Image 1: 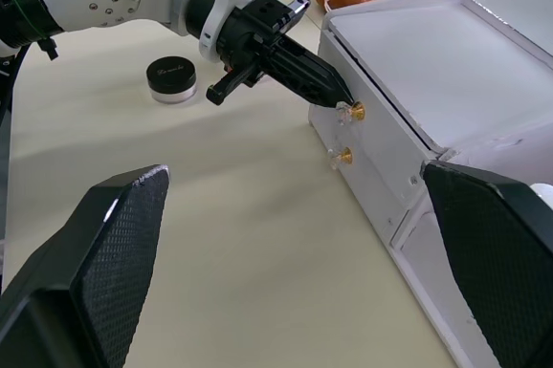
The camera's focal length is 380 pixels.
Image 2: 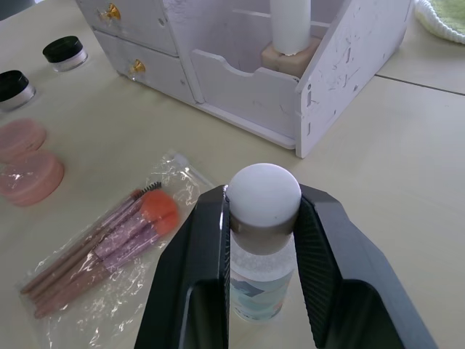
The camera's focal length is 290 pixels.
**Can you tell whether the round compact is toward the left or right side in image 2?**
left

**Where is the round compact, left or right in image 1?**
left

